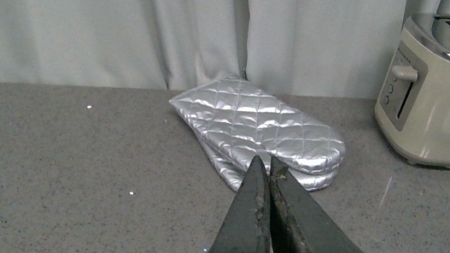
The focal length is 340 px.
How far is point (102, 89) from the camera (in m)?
0.656
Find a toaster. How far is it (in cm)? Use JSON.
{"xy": [437, 108], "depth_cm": 43.9}
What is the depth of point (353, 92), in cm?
65.1
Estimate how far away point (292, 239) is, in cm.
7.0
